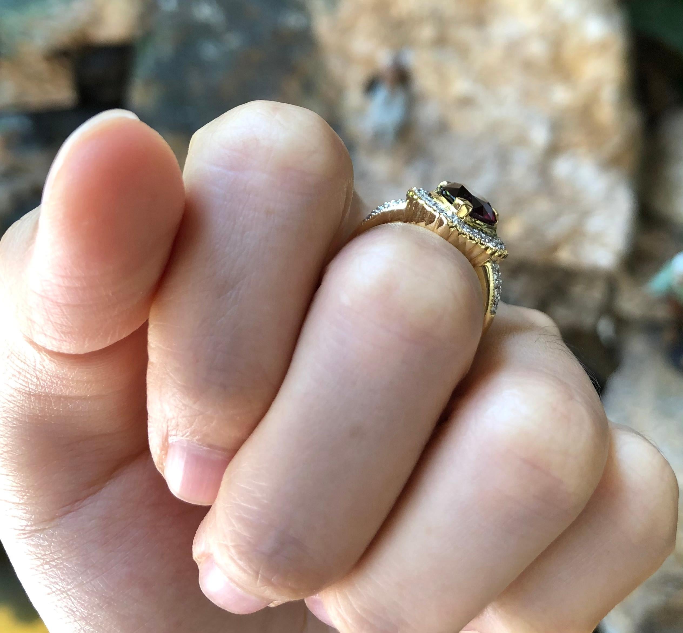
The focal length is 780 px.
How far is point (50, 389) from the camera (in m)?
0.094
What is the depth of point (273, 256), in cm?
8.4
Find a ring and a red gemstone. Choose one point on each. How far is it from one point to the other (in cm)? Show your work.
Ring: at (455, 229), depth ≈ 9.2 cm
Red gemstone: at (476, 203), depth ≈ 9.3 cm
Difference in the image plane ≈ 0.4 cm
Depth difference = 9.3 - 9.2 = 0.1 cm
Total distance = √(difference in the image plane² + depth difference²) = √(0.4² + 0.1²) = 0.4 cm
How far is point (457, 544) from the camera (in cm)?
8.5
